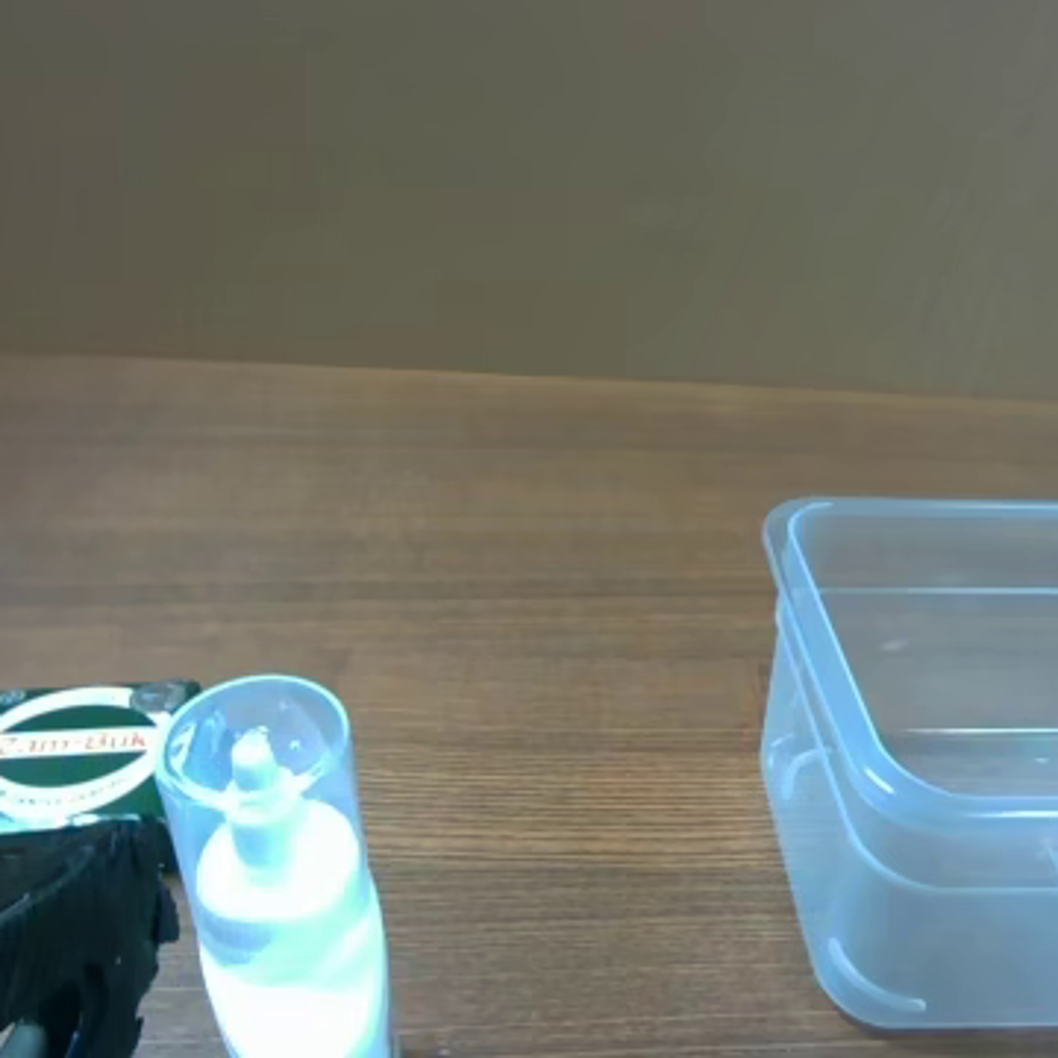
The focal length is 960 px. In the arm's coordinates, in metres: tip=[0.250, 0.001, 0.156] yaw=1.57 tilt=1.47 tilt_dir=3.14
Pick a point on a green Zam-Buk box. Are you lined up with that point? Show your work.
Green Zam-Buk box: pixel (54, 768)
Spot straight below the gripper: below the image
Error right in the image ≈ -0.160 m
Error up in the image ≈ 0.137 m
Image right, in the arm's axes = (cos(yaw), sin(yaw)) = (cos(1.57), sin(1.57)) = (0.001, 1.000)
Image up, in the arm's axes = (-sin(yaw), cos(yaw)) = (-1.000, 0.001)
Move = error right × image right + error up × image up = -0.160 × (0.001, 1.000) + 0.137 × (-1.000, 0.001) = (-0.137, -0.160) m
New position = tip + move = (0.250, 0.001) + (-0.137, -0.160) = (0.113, -0.159) m
Length of the move = √((-0.137)² + (-0.160)²) = 0.211 m
Lined up (within 0.02 m)? 0.211 ≥ 0.02, so no
